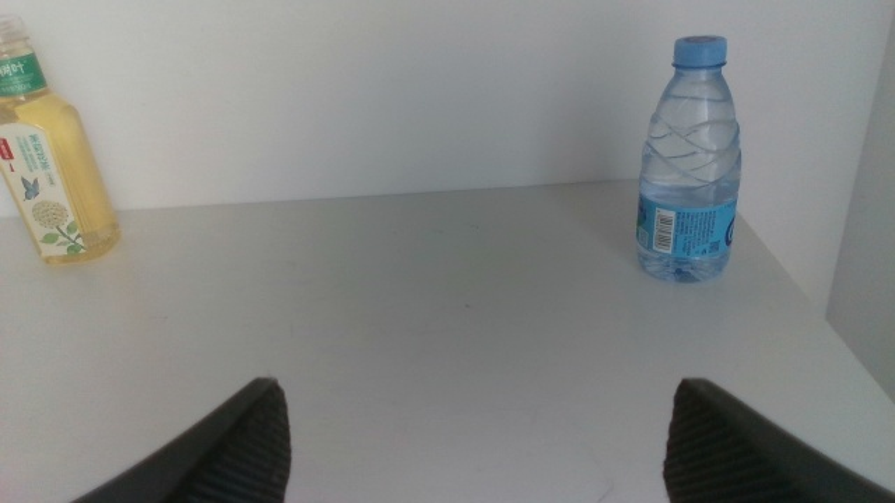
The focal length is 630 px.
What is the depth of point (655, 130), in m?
0.42
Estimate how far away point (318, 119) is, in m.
0.61
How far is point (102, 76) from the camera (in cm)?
60.0
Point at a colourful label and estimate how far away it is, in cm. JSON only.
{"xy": [685, 232], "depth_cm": 42.1}
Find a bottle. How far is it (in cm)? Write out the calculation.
Pixel: (691, 147)
Edge pixels: (679, 281), (703, 37)
Size in pixels = √((703 − 679)² + (281 − 37)²) = 245 px
Real size ≈ 16.4 cm
Distance = focal length × real size ÷ size in pixels = 630 × 16.4 ÷ 245 = 42.2 cm
